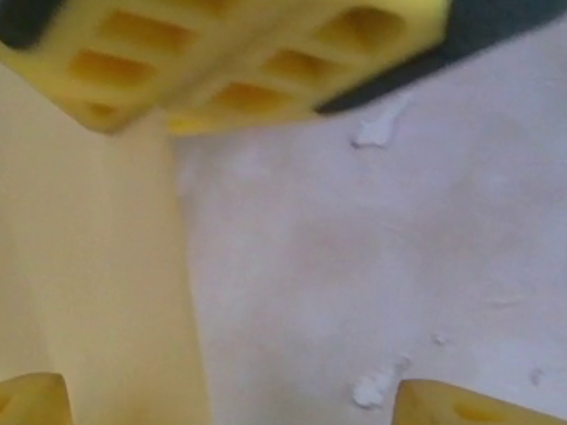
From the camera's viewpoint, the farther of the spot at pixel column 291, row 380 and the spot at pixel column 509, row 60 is the spot at pixel column 509, row 60.
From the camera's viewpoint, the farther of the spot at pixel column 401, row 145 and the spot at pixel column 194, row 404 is the spot at pixel column 401, row 145.
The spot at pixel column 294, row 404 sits 4.7 in from the camera.
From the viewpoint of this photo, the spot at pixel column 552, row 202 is 5.2 in away.
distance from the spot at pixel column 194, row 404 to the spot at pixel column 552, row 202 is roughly 3.1 in
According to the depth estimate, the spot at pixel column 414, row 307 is 4.9 in from the camera.
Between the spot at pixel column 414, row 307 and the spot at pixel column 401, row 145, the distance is 1.3 in.
